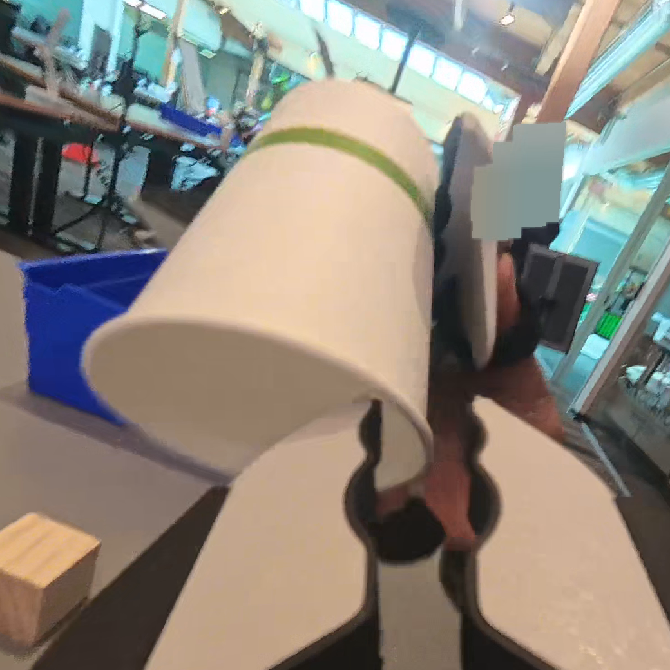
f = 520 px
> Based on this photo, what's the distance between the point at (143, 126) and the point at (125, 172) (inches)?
I'd say 98.0 inches.
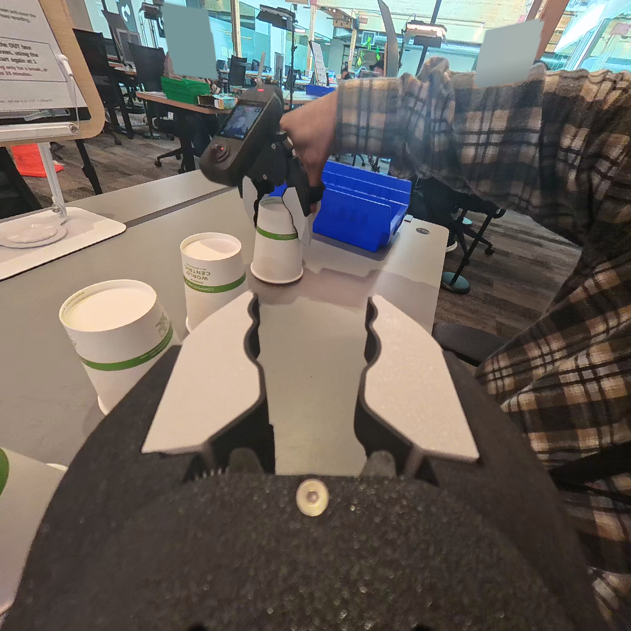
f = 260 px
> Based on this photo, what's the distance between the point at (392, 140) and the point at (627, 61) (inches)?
I'd say 240.0 inches.
